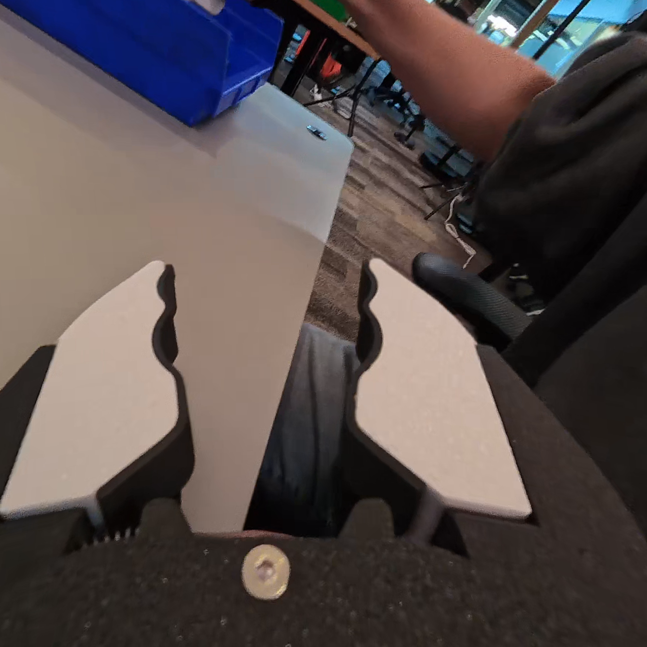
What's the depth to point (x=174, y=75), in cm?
Approximately 35.4 centimetres.

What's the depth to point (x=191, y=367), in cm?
Looks like 22.5 centimetres.

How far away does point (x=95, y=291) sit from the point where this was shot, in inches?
It's roughly 8.5 inches from the lens.

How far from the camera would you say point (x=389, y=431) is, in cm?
Maybe 7.5 centimetres.

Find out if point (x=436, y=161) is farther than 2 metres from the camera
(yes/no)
Yes.

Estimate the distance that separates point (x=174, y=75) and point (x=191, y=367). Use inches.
12.0 inches

